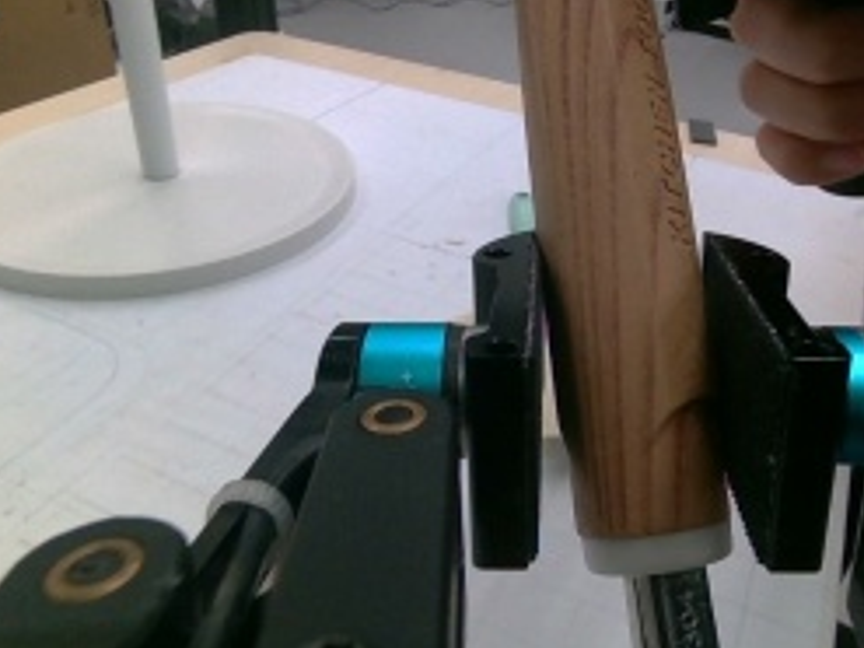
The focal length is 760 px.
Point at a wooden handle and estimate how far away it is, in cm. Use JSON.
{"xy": [596, 103], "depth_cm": 8.4}
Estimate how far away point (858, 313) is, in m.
0.382
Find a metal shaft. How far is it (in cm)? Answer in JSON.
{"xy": [669, 635], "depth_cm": 7.6}
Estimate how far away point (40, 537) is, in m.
0.238
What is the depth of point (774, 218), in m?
0.461
